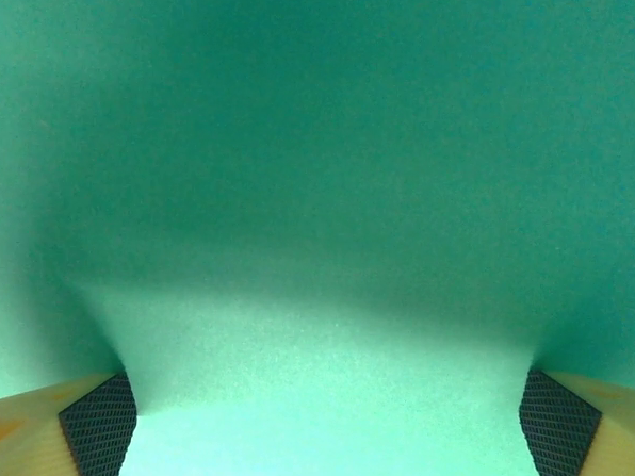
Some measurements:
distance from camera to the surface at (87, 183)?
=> About 7.3 cm.
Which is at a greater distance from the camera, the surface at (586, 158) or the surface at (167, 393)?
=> The surface at (167, 393).
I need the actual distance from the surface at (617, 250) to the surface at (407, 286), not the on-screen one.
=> About 3.9 cm.
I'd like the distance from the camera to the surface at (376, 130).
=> About 6.8 cm.
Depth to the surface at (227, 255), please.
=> About 7.8 cm.
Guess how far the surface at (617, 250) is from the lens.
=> About 7.7 cm.
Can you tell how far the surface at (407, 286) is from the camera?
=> About 8.0 cm.
